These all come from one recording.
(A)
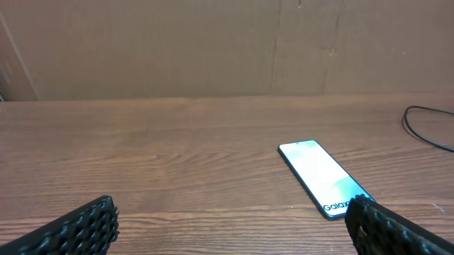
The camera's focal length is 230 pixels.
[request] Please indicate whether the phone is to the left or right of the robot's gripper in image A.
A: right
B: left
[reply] A
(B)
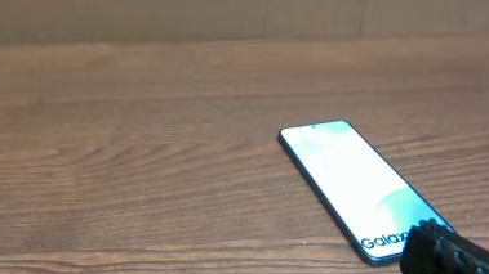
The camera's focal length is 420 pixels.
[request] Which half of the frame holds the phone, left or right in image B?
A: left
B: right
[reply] B
